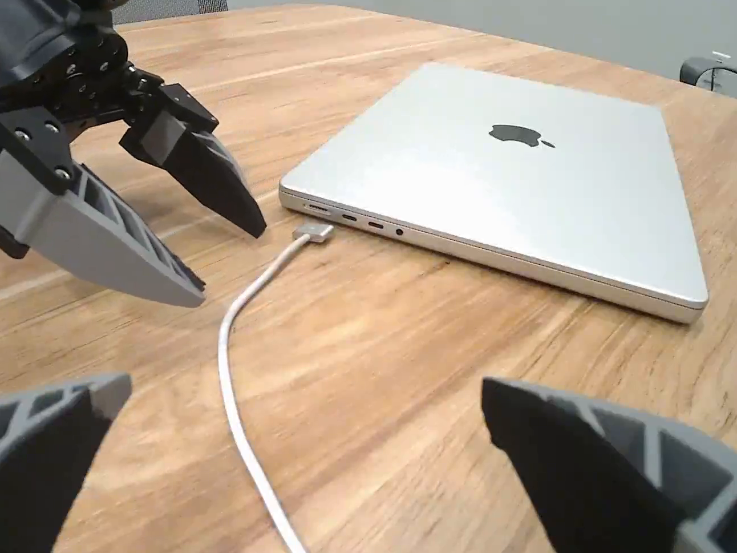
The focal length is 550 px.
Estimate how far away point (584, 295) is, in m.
0.258
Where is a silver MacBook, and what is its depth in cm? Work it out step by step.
Location: (545, 182)
Edge pixels: (351, 123), (690, 221)
Span in pixels = √((690 - 351)² + (221 - 123)²) = 353 px
Real span ≈ 21.8 cm
Depth = focal length · real span / span in pixels = 550 · 21.8 / 353 = 34.0 cm
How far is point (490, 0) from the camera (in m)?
2.477
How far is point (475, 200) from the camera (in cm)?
30.0
